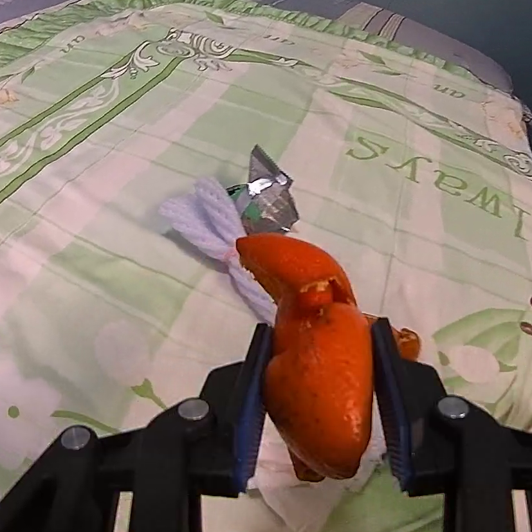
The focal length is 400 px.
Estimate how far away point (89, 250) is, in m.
0.286
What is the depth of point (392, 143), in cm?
53.0
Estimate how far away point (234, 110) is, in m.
0.497
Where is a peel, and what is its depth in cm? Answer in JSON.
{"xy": [320, 378], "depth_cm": 8.9}
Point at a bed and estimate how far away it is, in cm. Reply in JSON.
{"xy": [62, 199], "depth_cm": 31.7}
